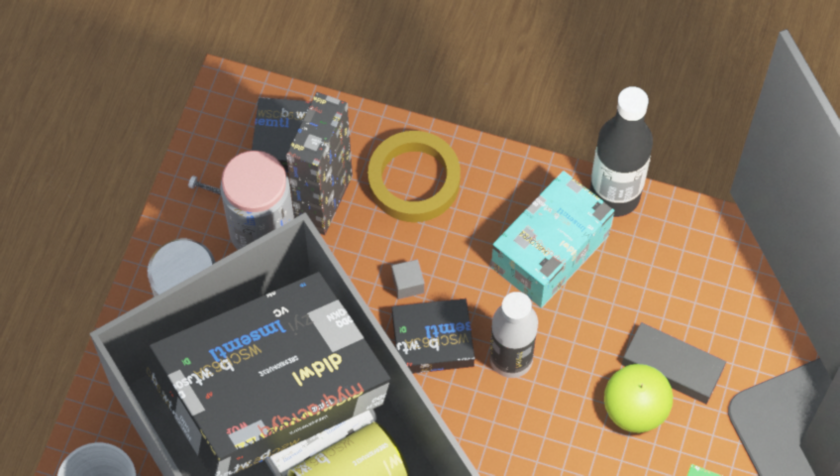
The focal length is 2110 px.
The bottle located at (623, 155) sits 2.3 metres from the camera.
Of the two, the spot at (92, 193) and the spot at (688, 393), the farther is the spot at (92, 193).
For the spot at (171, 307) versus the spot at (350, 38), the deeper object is the spot at (350, 38).
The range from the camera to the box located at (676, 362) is 2.3 metres.
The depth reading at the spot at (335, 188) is 2.4 metres.
